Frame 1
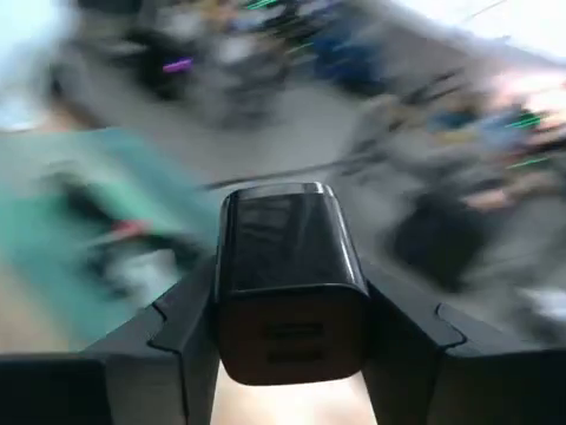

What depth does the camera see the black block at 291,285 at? Approximately 0.3ft
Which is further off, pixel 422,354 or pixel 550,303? Pixel 550,303
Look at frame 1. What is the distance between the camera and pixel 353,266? Approximately 0.3ft
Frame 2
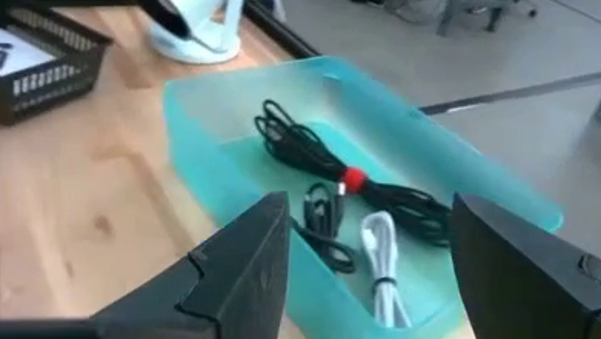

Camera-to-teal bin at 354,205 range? Approximately 1.3ft
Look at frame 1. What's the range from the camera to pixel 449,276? Approximately 8.0ft
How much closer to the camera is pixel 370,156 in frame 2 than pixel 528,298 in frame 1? 7.4ft
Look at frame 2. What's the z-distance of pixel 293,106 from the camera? Approximately 1.6ft
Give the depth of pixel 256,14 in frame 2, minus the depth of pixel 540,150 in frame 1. -7.5ft
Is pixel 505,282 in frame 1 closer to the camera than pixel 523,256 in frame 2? No
